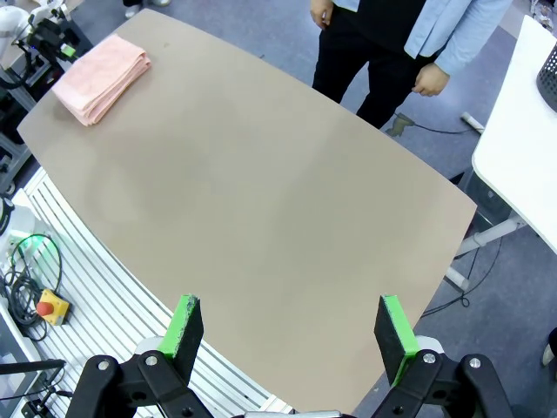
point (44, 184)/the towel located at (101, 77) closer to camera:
the towel located at (101, 77)
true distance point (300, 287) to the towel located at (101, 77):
74cm
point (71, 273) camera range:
74cm
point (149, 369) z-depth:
9cm
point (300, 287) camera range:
59cm
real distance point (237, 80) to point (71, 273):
69cm
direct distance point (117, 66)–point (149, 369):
86cm
